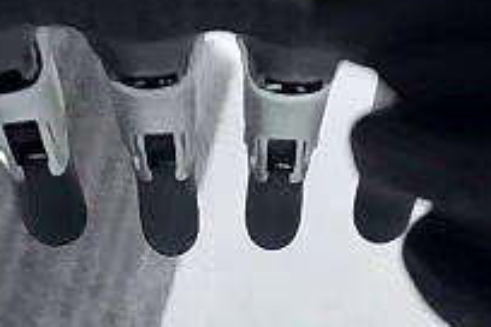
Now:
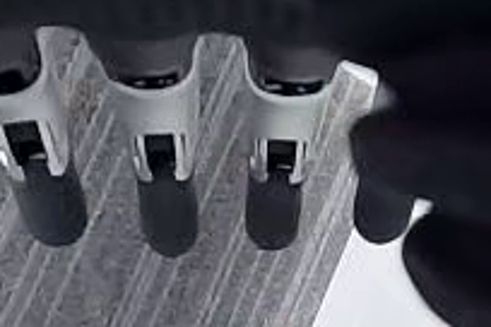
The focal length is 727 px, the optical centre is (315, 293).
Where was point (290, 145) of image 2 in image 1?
on the gripper
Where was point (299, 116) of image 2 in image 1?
on the gripper
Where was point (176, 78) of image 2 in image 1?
on the gripper
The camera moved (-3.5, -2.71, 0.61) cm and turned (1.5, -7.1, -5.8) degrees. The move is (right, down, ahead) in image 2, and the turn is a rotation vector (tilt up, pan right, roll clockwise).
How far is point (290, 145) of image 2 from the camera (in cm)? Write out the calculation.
Match in image 1: it moves with the camera, so can't triangulate
Depth by eye ~ 17.0 cm
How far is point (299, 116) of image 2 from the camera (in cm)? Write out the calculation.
Match in image 1: it moves with the camera, so can't triangulate
Depth by eye ~ 15.6 cm
